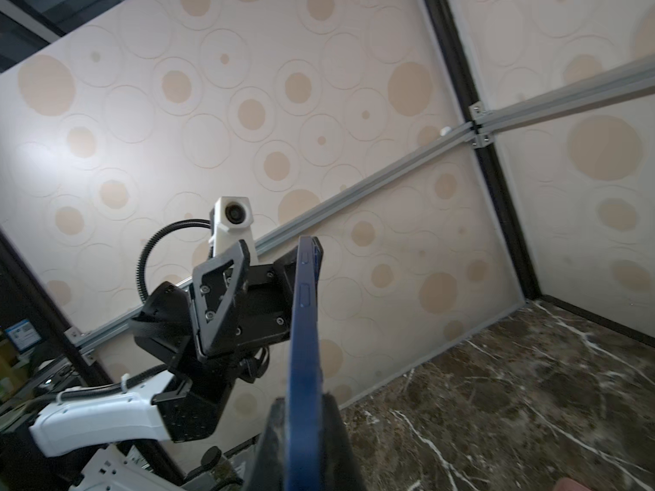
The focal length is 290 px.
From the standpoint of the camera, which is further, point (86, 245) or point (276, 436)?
point (86, 245)

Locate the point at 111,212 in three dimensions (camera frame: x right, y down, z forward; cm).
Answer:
(-46.8, -6.6, 59.0)

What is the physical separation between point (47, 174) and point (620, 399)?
1093mm

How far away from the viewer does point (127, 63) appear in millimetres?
550

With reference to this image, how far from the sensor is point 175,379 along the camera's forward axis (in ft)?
1.023

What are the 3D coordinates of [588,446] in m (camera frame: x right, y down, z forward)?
(0.371, 0.269, 0.443)

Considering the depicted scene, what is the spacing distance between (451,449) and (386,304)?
0.304m

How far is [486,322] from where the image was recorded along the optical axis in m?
0.804

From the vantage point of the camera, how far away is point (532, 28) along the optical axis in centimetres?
50.2

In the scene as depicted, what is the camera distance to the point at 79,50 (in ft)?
1.743

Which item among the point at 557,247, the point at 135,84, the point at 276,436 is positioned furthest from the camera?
the point at 557,247

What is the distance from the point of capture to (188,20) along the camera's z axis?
55.8cm

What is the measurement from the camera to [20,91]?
524 millimetres

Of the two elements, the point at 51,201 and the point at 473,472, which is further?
the point at 51,201

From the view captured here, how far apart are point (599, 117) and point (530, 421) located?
46.4cm

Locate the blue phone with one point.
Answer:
(305, 327)

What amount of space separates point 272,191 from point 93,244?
0.408 metres

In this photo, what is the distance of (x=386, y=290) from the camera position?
73.8cm
